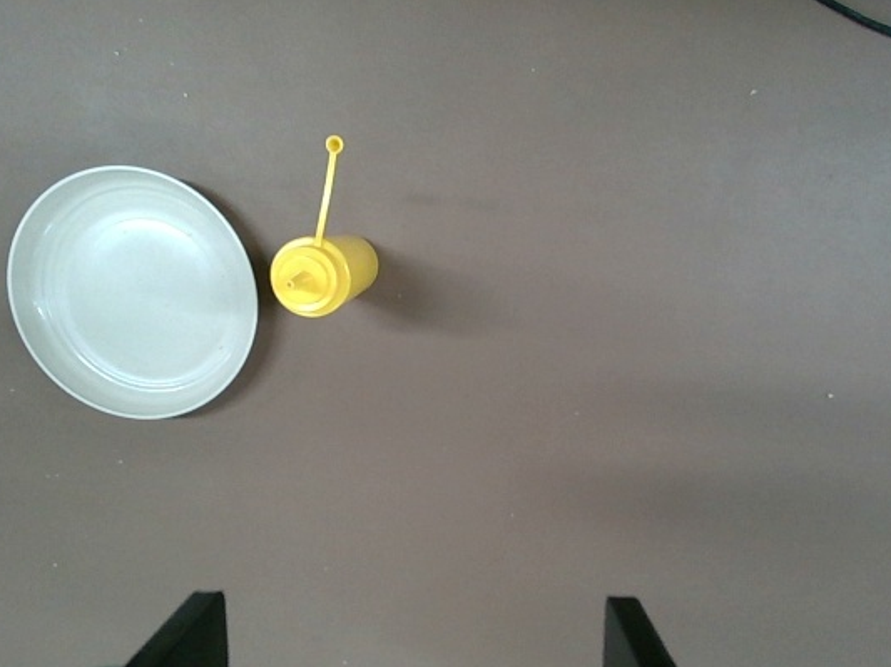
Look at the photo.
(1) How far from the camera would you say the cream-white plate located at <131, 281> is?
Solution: ~0.518 m
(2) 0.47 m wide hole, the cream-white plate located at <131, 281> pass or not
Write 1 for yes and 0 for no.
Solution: 1
